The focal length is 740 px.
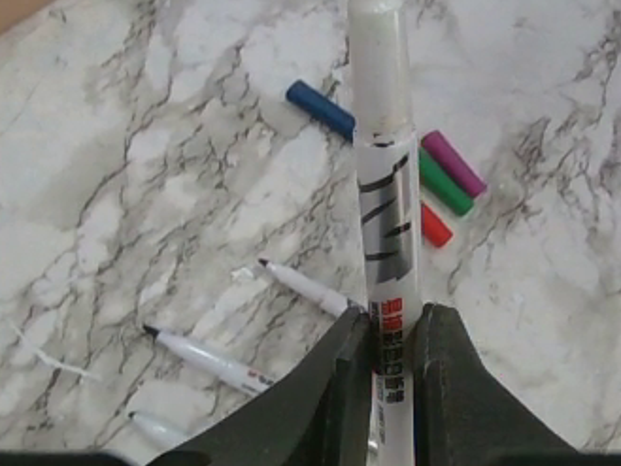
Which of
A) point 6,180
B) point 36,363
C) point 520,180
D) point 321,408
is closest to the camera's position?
point 321,408

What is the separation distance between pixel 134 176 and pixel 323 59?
0.12 metres

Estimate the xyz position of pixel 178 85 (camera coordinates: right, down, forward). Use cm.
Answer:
(-6.0, -6.9, 36.0)

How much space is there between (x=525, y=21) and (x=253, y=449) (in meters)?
0.42

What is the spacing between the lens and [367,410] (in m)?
0.12

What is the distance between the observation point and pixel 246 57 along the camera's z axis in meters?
0.38

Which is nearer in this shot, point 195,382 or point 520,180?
point 195,382

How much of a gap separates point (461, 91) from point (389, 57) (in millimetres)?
321

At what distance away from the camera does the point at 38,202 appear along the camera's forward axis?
321mm

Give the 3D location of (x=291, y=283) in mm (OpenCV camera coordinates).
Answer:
(-7, 23, 333)

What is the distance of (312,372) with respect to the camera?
0.11 m

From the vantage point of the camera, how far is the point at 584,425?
357mm

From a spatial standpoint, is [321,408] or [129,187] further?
[129,187]

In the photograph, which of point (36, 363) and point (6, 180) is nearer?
point (36, 363)

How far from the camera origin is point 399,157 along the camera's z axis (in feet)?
0.38

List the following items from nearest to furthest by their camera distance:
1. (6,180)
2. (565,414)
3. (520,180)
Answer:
1. (6,180)
2. (565,414)
3. (520,180)

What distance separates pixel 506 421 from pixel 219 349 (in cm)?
24.3

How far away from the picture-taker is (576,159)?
0.42 metres

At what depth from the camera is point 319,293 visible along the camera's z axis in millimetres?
334

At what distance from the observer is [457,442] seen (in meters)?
0.08

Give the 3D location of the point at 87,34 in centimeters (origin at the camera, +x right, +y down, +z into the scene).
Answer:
(-10.0, -9.0, 35.6)

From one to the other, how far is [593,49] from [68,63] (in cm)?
31.2

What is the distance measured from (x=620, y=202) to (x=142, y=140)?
26.8 cm
